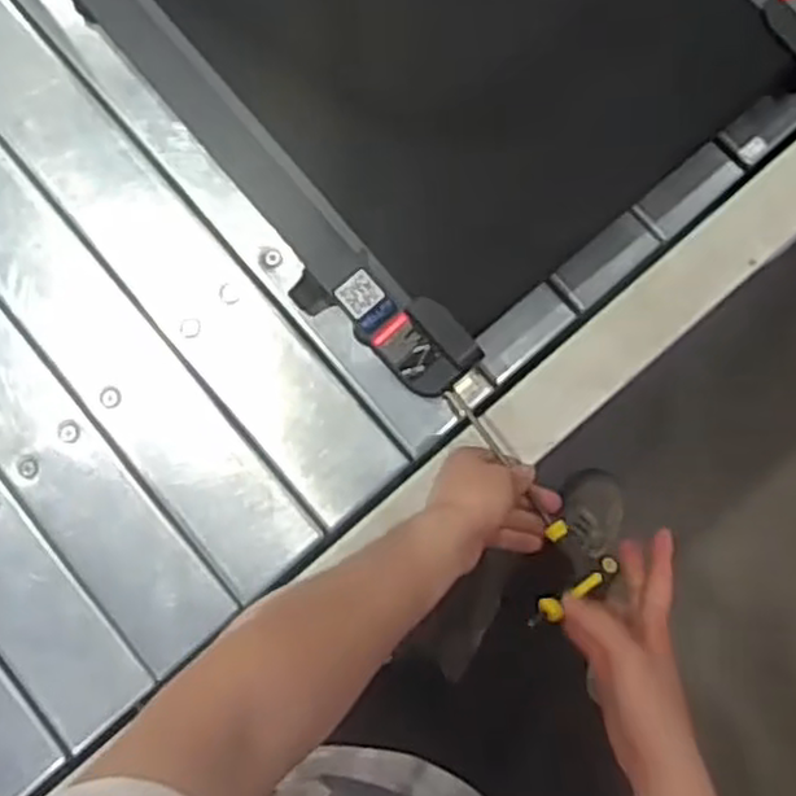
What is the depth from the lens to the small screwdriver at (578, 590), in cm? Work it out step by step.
Edge pixels: (535, 618), (619, 565)
Physical size across the view ≈ 7.6 cm
Size in pixels = √((619 − 535)² + (618 − 565)²) = 99 px
Focal length ≈ 880 px
Distance = focal length × physical size ÷ size in pixels = 880 × 7.6 ÷ 99 = 67.6 cm
